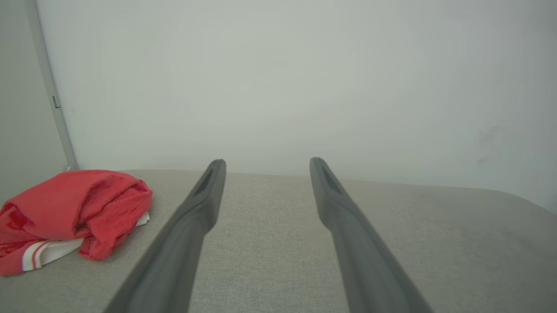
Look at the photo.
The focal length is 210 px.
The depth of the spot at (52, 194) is 25.6 cm.
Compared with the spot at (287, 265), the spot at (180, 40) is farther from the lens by 29.6 cm.
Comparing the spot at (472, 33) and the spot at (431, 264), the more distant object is the spot at (472, 33).
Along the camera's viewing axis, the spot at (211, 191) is 8.5 cm out.
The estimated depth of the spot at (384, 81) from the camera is 62.2 cm.
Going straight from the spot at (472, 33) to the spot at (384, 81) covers 28.2 cm.
